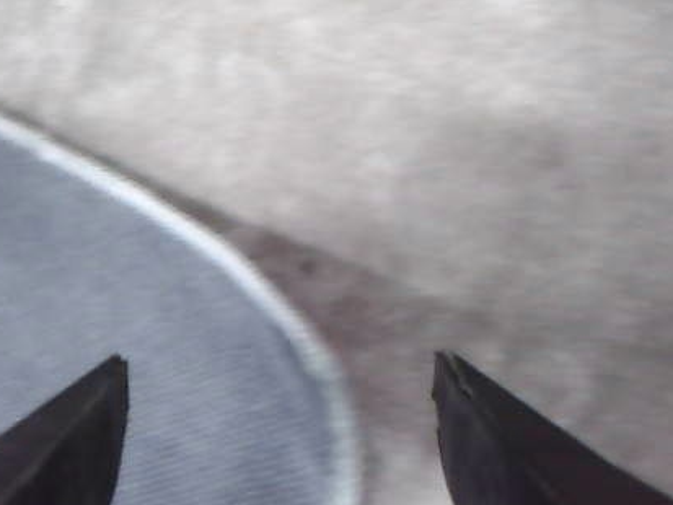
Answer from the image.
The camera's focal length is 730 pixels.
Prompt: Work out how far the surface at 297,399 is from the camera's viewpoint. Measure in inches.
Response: Its depth is about 6.5 in.

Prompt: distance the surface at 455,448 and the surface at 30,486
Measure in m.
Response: Around 0.061 m, point to point.

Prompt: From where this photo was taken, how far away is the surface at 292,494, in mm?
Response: 164 mm.

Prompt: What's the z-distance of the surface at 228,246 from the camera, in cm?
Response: That's 18.0 cm.

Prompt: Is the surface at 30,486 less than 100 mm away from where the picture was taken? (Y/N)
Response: Y

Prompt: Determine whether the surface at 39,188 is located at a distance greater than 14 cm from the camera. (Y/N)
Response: Y

